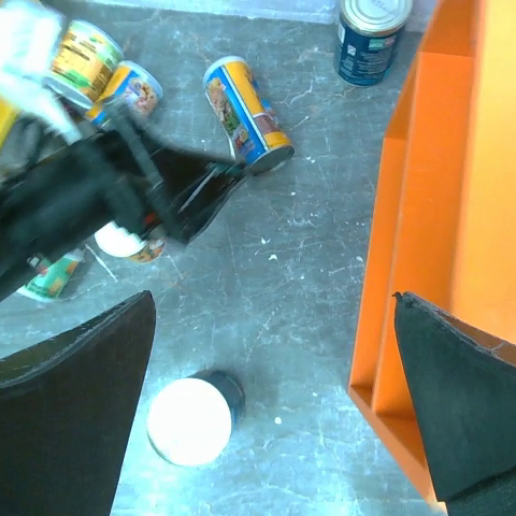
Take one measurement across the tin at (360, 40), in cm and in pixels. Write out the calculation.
True size ≈ 7.3 cm
Endpoints: (337, 38), (397, 44)
Size in the image = √((397 - 337)² + (44 - 38)²) = 60 px
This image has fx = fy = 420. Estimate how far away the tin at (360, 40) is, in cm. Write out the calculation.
Distance from the camera = focal length · true size / size in the image = 420 · 7.3 / 60 = 51.1 cm
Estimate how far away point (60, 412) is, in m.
0.09
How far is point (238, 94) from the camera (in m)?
0.52
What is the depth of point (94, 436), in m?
0.10
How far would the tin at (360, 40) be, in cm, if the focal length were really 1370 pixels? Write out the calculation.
Distance from the camera = focal length · true size / size in the image = 1370 · 7.3 / 60 = 166.7 cm
